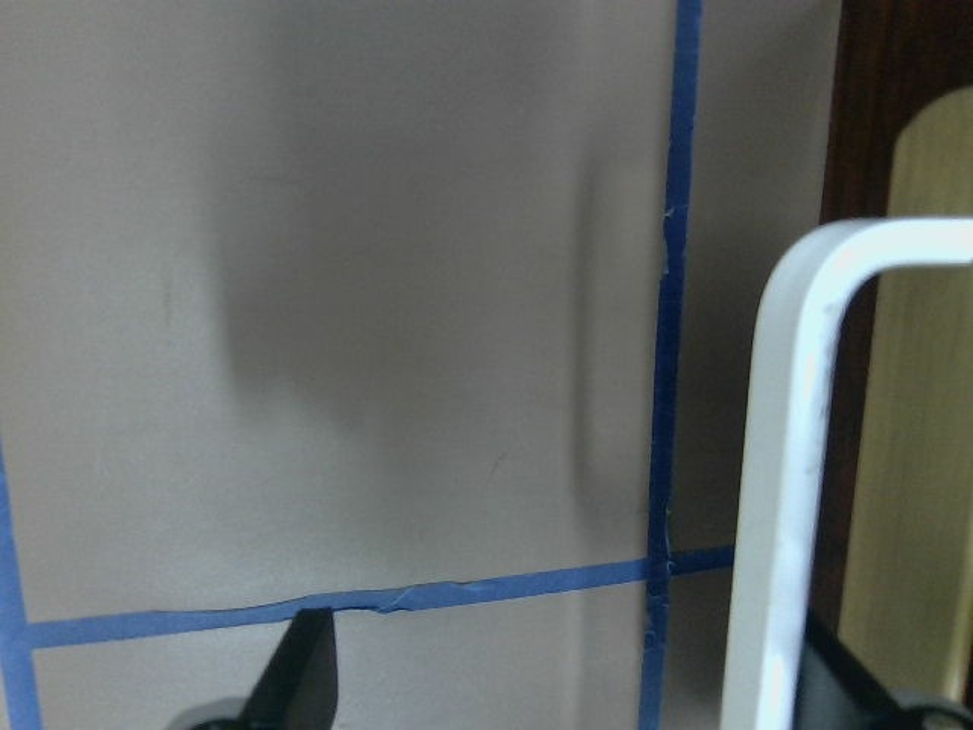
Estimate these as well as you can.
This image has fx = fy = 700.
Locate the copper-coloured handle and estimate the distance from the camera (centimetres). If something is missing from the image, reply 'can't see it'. can't see it
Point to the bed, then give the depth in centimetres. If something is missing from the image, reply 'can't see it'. can't see it
Point to a white handle. If something is missing from the image, reply 'can't see it'. x=782, y=502
